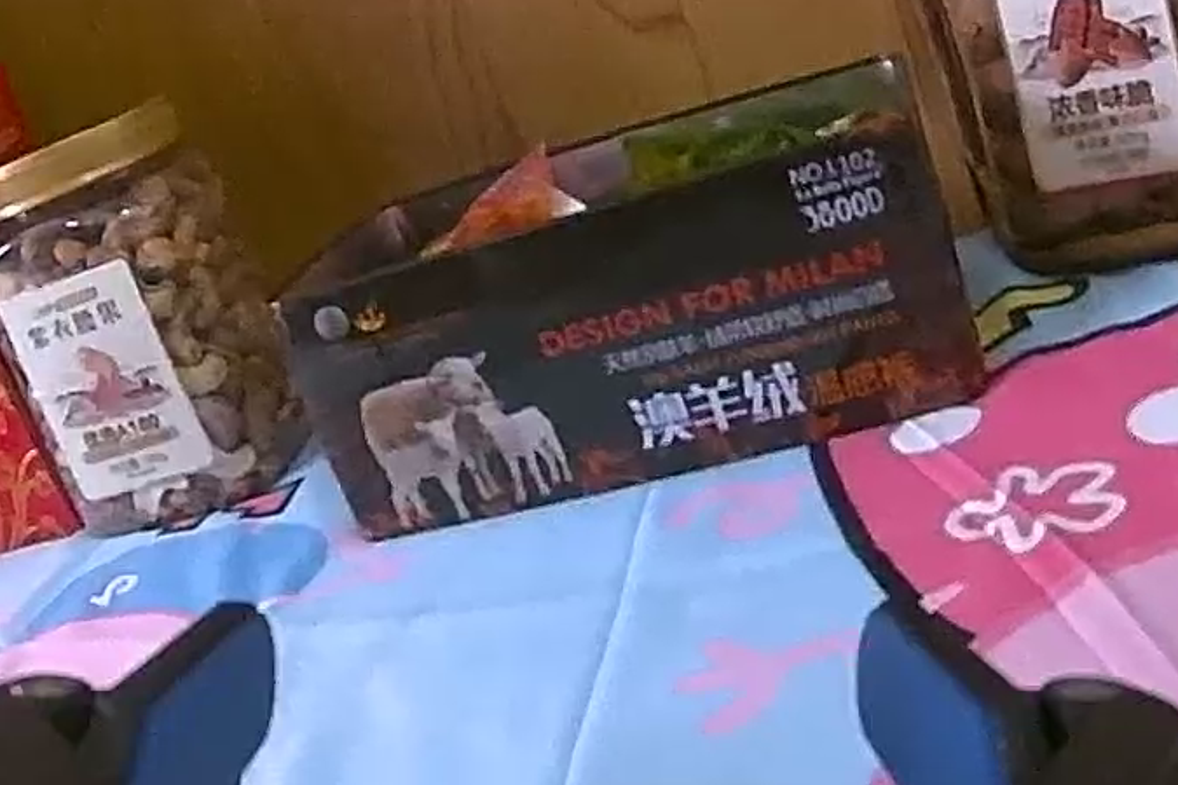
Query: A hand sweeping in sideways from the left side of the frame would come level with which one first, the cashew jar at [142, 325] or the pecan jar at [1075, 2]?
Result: the cashew jar
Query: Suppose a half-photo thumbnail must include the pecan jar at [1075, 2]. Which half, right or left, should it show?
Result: right
